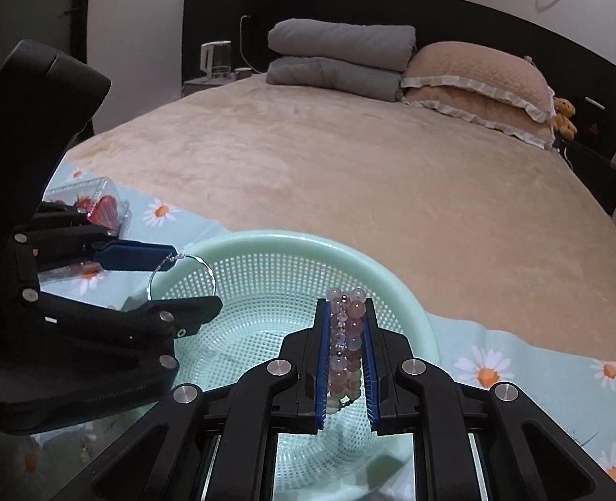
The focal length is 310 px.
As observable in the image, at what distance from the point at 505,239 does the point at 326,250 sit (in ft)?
1.04

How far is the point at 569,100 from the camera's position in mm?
1003

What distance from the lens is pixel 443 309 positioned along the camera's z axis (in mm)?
290

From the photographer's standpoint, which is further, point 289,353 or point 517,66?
point 517,66

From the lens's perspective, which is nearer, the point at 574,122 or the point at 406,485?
the point at 406,485

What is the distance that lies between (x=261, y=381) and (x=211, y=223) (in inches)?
12.51

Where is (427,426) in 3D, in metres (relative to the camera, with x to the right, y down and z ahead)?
(0.025, 0.039, 0.055)

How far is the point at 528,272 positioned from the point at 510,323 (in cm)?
11.5

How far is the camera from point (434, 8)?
107.9 cm

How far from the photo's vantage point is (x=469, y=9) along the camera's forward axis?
1.00 meters

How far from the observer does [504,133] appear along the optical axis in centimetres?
97.4

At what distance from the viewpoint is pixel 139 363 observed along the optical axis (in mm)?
92

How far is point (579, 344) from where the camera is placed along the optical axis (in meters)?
0.24

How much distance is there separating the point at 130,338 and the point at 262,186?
1.238 ft

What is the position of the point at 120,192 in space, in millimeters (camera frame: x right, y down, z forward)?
(-313, -90, 430)

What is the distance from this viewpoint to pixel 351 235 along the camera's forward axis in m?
0.38

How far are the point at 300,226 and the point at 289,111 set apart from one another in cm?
57.6

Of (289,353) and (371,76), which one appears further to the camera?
(371,76)

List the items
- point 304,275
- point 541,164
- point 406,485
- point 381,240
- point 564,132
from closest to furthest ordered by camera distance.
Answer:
point 406,485
point 304,275
point 381,240
point 541,164
point 564,132

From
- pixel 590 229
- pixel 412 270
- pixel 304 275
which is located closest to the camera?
pixel 304 275

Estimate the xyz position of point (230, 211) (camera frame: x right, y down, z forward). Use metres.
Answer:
(-0.104, -0.050, 0.397)

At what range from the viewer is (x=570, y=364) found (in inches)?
8.60

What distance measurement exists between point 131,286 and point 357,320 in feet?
0.89
